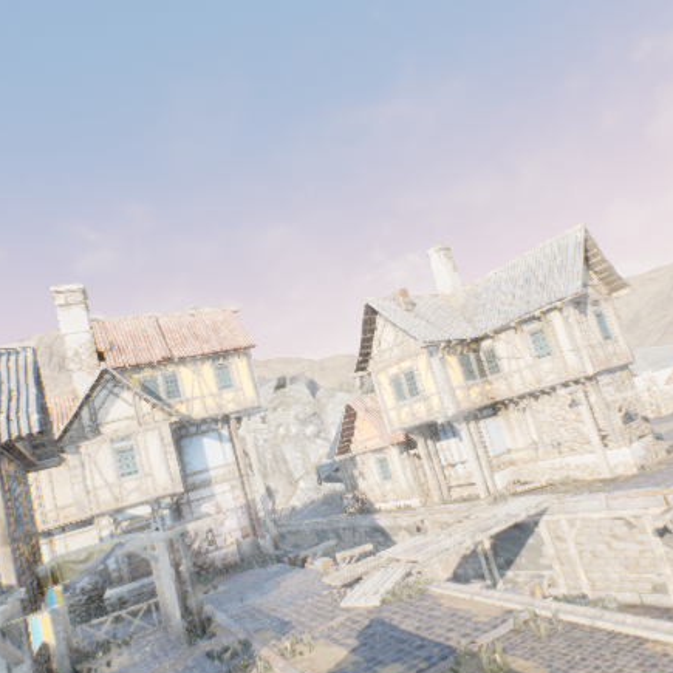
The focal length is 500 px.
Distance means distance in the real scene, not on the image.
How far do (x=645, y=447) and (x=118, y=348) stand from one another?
74.9ft

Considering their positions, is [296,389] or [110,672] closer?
[110,672]

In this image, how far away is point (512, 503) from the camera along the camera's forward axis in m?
17.6

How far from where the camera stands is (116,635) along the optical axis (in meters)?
15.8

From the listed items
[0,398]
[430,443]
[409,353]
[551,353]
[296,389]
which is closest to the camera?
[0,398]

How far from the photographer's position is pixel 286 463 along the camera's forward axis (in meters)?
57.0

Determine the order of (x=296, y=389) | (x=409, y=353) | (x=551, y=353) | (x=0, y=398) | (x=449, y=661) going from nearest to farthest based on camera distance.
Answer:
(x=449, y=661) < (x=0, y=398) < (x=551, y=353) < (x=409, y=353) < (x=296, y=389)

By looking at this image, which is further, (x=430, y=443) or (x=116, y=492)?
(x=430, y=443)

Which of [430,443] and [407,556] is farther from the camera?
[430,443]

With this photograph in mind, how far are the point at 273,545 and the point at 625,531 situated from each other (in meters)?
15.0

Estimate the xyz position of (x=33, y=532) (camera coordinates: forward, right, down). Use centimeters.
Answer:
(1342, -838, 550)

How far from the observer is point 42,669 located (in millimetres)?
10568

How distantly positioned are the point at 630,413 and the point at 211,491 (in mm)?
18491

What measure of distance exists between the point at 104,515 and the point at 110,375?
594 cm

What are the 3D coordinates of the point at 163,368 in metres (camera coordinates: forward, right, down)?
(23.02, -8.03, 1.63)

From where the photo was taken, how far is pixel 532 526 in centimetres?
1756

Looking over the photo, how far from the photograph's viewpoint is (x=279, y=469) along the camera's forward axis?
5809cm

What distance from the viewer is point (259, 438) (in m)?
61.7

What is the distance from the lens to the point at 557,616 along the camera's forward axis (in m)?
8.34

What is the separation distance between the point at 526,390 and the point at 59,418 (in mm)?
20679

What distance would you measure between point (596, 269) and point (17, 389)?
71.2 feet

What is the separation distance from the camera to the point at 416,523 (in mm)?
21189

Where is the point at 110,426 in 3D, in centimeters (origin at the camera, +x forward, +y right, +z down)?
(2112, -968, 396)
